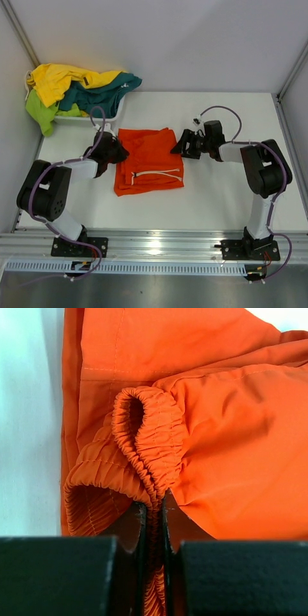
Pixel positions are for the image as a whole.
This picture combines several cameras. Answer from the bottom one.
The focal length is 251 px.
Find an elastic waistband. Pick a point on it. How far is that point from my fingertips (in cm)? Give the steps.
Where the fingertips would meet: at (155, 493), depth ≈ 14.9 cm
Elastic waistband: at (146, 436), depth ≈ 12.5 cm
Forward = object depth − fingertip depth = 12.5 − 14.9 = -2.4 cm
Right of the fingertips ≈ -0.4 cm
Down from the fingertips ≈ -3.1 cm
Total distance = √(forward² + right² + down²) = √((-2.4)² + (-0.4)² + (-3.1)²) = 3.9 cm
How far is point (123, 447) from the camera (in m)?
0.119
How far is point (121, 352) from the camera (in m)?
0.154
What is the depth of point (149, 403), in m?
0.128
